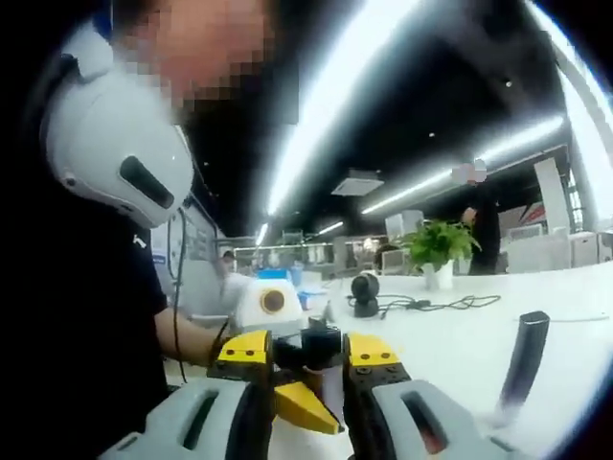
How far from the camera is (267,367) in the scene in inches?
2.69

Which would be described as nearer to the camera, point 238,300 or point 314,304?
point 238,300

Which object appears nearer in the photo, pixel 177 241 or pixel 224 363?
pixel 224 363

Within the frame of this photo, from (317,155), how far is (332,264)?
10.260 feet

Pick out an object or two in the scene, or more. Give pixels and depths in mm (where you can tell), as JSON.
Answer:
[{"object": "post", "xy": [523, 359]}, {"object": "black cap", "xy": [319, 347], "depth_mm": 111}, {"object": "potted plant", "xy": [436, 251], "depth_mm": 735}]

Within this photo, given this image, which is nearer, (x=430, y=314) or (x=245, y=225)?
(x=430, y=314)

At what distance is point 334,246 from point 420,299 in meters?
4.806

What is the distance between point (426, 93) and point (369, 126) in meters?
0.937

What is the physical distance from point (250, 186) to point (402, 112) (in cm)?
298.7

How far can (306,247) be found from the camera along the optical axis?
5.479 m

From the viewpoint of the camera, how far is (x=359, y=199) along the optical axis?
4.796m

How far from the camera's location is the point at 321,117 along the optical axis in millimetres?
2012

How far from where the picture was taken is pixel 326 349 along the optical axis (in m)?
0.110

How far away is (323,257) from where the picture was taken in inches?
213.98

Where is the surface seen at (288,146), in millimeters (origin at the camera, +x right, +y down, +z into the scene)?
(-380, -1258, 2628)

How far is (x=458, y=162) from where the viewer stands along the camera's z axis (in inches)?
113.07

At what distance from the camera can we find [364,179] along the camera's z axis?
11.803 ft

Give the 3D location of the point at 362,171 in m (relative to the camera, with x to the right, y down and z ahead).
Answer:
(0.863, -1.199, 3.550)
